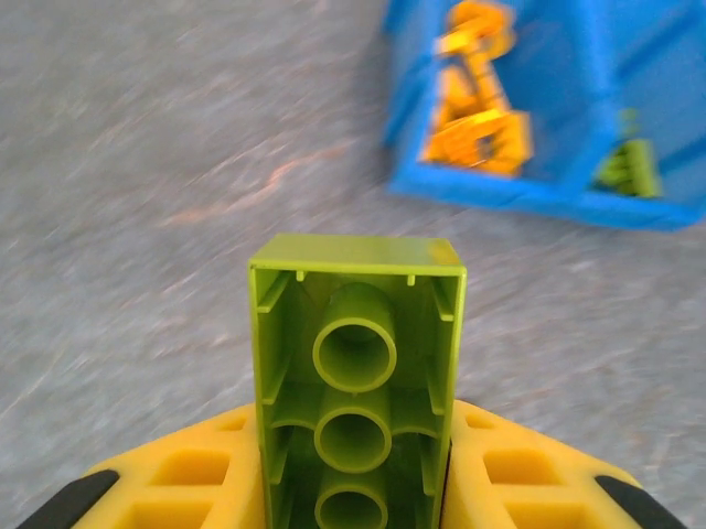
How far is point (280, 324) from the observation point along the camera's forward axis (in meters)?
0.07

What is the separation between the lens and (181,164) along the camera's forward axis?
35.5 cm

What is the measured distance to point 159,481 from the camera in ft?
0.20

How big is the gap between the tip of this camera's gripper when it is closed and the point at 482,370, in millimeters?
306

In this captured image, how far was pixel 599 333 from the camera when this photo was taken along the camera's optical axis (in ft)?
1.35

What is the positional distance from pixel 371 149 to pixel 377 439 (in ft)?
1.18

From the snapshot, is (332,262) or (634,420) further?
(634,420)

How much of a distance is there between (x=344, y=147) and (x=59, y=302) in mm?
260

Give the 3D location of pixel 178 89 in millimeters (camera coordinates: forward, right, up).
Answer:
(372, -146, 152)

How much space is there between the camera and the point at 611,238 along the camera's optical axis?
1.475 feet

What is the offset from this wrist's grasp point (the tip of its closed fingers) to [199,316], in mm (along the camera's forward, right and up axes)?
(232, -113, -4)

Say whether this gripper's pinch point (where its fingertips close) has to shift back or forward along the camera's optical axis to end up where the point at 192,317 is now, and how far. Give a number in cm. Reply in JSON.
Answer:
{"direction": "forward", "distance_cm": 23.1}

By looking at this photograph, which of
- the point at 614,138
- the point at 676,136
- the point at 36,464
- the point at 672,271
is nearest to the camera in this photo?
the point at 36,464

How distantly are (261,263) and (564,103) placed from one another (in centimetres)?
38.9

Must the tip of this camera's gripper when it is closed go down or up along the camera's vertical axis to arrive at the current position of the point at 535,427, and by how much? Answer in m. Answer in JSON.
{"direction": "down", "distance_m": 0.104}

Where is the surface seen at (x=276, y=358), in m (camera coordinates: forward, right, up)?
(0.072, -0.012, -0.016)

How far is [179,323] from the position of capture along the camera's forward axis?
321 mm

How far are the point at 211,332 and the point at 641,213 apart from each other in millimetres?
390

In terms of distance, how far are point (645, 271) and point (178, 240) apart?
0.46 metres

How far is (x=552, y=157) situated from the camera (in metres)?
0.38

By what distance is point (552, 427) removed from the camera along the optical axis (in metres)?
0.37

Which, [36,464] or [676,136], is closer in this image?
[36,464]

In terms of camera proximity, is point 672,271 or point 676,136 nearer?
point 676,136

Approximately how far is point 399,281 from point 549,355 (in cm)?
36.9

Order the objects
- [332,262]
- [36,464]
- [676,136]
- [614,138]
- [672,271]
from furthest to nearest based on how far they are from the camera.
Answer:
[672,271] → [676,136] → [614,138] → [36,464] → [332,262]

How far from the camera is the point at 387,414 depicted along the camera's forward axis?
0.230ft

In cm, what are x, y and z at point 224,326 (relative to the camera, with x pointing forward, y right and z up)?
(32.8, -9.3, -4.6)
